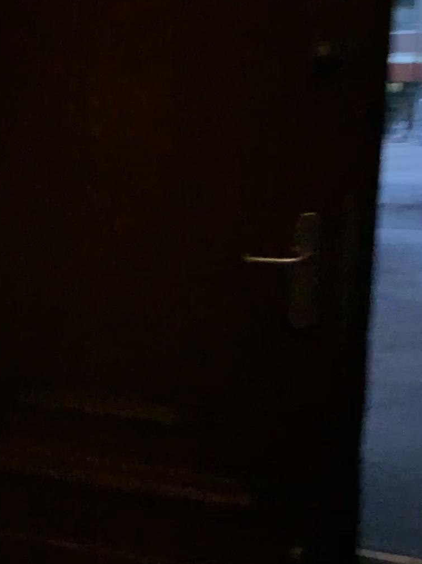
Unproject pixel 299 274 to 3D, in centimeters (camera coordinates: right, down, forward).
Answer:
(18, -2, 185)

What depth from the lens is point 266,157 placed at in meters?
1.85

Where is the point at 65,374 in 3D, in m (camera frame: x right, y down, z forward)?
(-0.35, 0.22, 2.10)

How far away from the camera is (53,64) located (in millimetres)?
1951

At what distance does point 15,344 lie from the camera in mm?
2118

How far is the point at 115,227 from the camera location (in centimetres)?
199

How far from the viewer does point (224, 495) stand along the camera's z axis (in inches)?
80.0

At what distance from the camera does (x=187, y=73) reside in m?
1.87

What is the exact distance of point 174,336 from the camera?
2.00 m

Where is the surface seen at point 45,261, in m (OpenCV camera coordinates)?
(-0.39, -0.05, 2.06)

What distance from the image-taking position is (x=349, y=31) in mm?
1740

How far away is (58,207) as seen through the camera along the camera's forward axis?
202 cm
